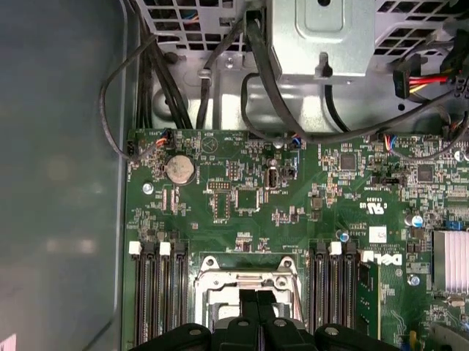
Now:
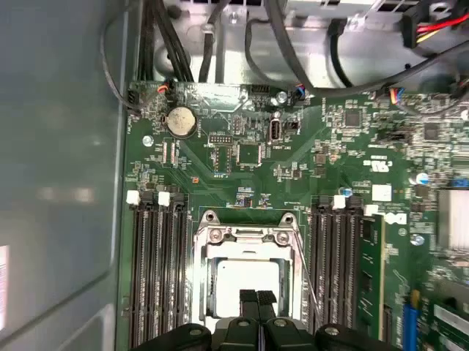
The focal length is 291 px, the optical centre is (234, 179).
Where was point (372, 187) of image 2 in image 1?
[368, 229]
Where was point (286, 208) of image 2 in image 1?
[285, 252]
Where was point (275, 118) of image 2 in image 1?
[272, 166]
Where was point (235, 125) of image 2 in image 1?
[233, 171]
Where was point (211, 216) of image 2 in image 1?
[211, 262]
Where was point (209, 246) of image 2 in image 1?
[210, 292]
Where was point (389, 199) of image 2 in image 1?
[385, 240]
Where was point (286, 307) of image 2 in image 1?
hidden
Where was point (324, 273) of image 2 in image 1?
[322, 315]
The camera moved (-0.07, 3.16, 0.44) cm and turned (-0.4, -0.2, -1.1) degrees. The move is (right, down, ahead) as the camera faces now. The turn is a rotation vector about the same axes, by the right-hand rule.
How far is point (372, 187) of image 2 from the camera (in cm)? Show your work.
Match in image 1: (368, 229)
Lens distortion: small
Without the rotation = (368, 229) rotated by (0.4, 0.2, 1.1) degrees = (368, 230)
Disparity in y = 230 - 187 = 43 px
Pixels from centre = 230 - 179 = 51 px
Depth = (focal length × move down - pixels from centre × move ahead) / disparity = (291 × 3.16 - 51 × 0.44) / 43 = (919.56 - 22.44) / 43 = 897.12 / 43 = 20.9 cm
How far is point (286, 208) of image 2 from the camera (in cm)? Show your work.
Match in image 1: (285, 252)
Lens distortion: small
Without the rotation = (285, 252) rotated by (0.4, 0.2, 1.1) degrees = (285, 251)
Disparity in y = 251 - 208 = 43 px
Pixels from centre = 251 - 179 = 72 px
Depth = (focal length × move down - pixels from centre × move ahead) / disparity = (291 × 3.16 - 72 × 0.44) / 43 = (919.56 - 31.68) / 43 = 887.88 / 43 = 20.6 cm
